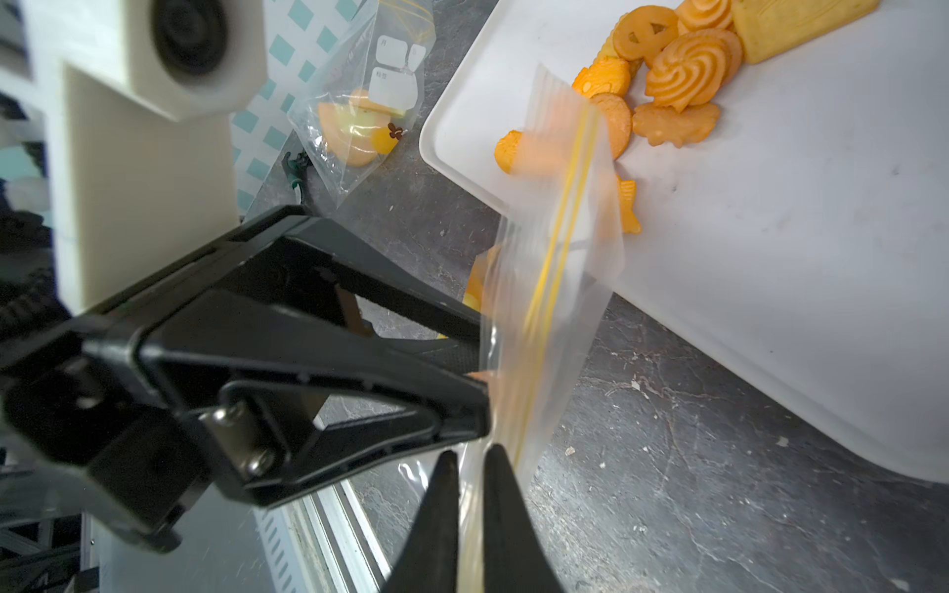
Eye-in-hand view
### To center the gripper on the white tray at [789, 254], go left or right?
right

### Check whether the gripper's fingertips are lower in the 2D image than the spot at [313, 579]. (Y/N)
N

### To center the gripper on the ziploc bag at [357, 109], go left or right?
left

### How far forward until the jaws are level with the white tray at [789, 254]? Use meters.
0.098

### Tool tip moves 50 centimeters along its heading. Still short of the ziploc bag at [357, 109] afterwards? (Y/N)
N

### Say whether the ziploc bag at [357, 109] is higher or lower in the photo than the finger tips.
higher

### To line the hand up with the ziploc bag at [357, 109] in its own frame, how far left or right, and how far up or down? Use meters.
left: 0.103 and up: 0.087

